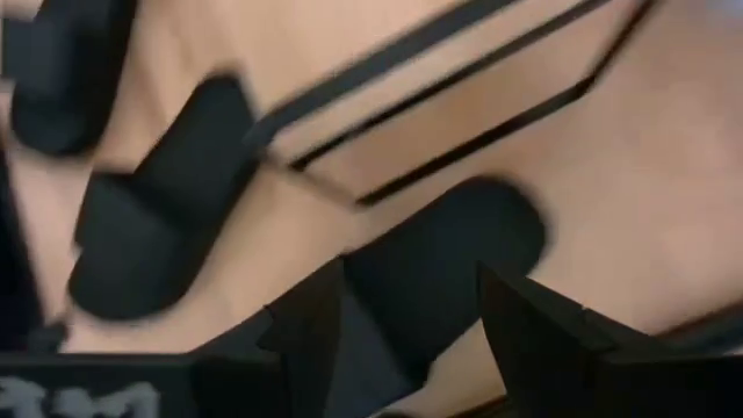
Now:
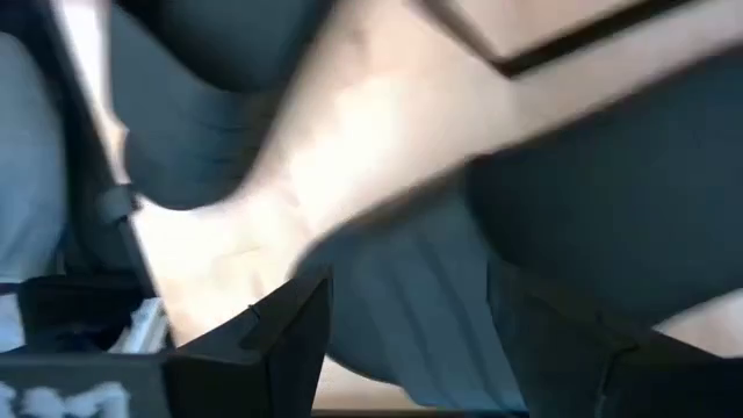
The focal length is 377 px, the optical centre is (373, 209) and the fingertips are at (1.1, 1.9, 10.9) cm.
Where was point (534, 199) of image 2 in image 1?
[382, 270]
